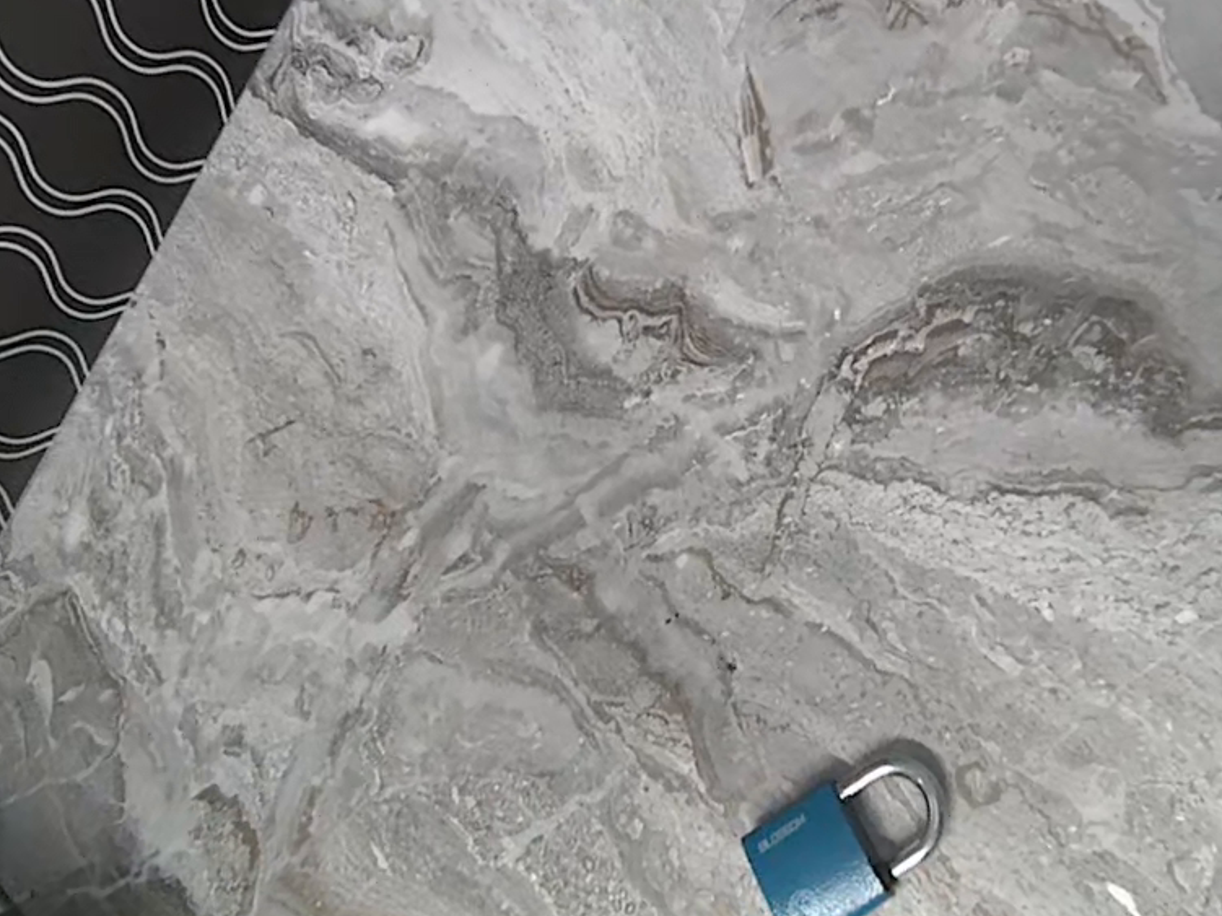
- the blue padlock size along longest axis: 2.5 inches
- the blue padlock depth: 13.1 inches
